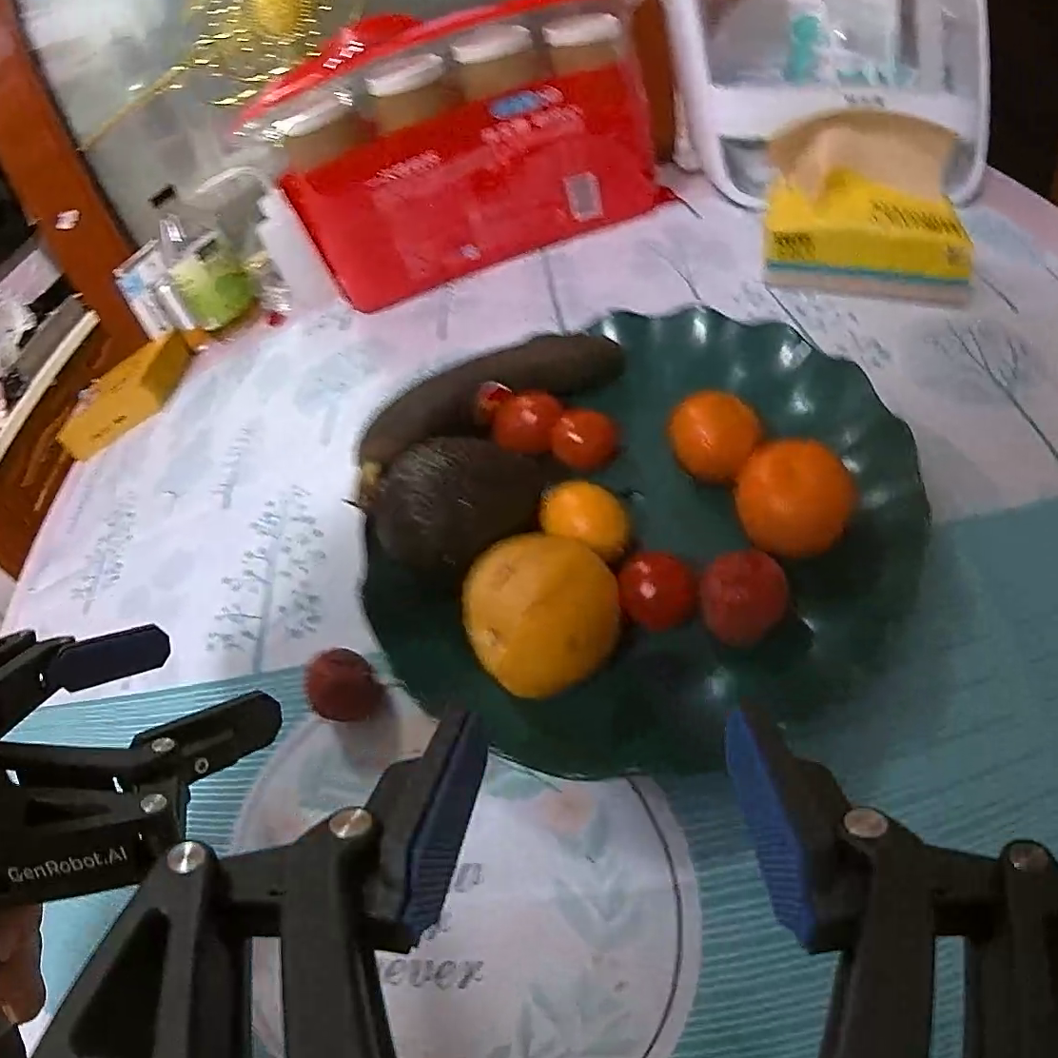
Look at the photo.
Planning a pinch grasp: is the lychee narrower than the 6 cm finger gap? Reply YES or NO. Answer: YES
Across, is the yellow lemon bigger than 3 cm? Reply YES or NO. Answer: YES
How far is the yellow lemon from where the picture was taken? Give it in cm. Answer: 17.7 cm
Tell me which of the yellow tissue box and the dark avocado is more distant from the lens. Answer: the yellow tissue box
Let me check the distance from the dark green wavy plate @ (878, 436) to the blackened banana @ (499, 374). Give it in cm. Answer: 17.6 cm
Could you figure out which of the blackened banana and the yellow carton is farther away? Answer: the yellow carton
